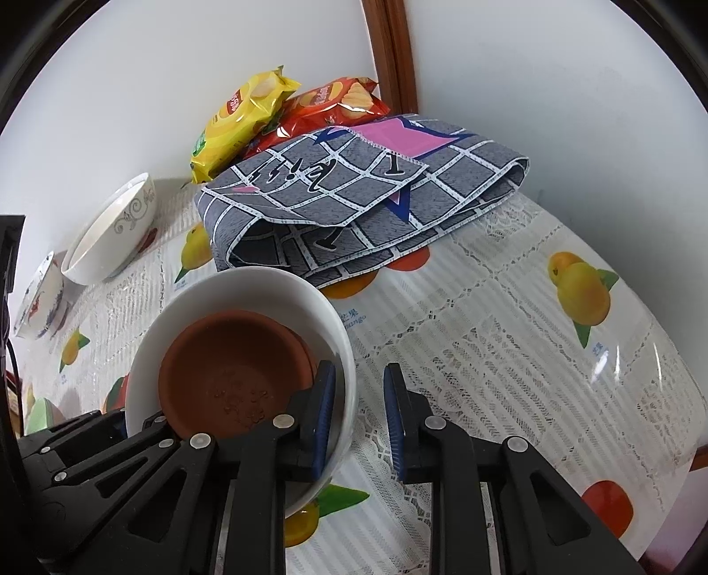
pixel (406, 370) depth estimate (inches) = 5.7
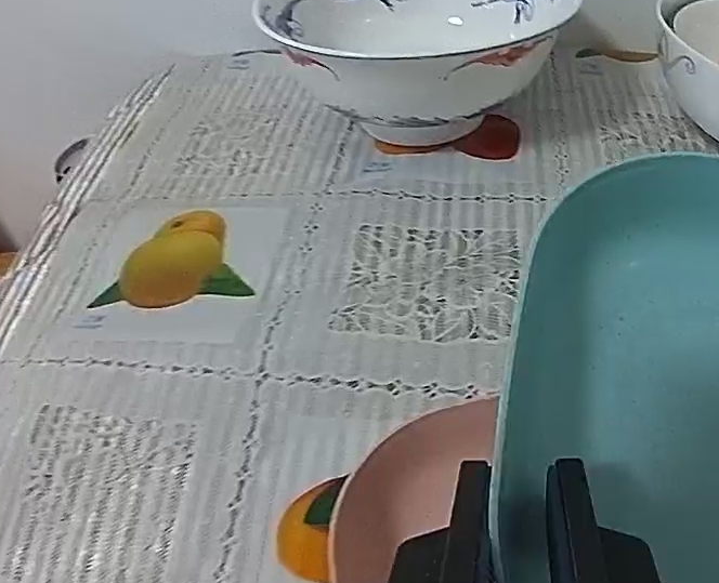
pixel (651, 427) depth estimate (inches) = 5.2
